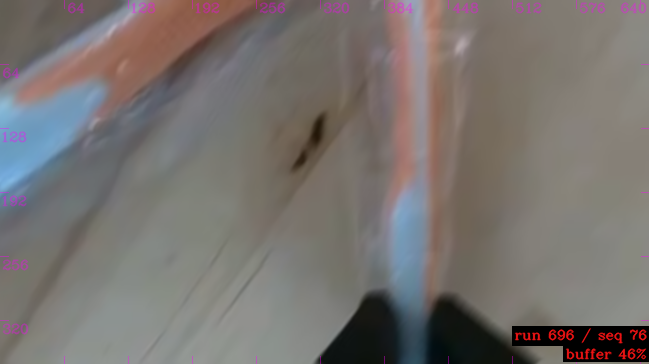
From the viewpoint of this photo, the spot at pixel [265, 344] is 0.10 metres away.
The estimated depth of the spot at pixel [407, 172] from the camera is 0.09 metres.
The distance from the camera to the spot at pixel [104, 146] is 0.10 metres.
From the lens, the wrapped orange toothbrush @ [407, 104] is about 0.09 metres away.
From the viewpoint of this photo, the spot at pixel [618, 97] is 0.09 metres away.
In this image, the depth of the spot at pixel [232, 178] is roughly 0.10 metres.
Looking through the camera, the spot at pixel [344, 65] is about 0.09 metres away.
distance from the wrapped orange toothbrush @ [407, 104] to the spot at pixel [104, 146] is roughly 0.05 metres
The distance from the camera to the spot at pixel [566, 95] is 0.09 metres.
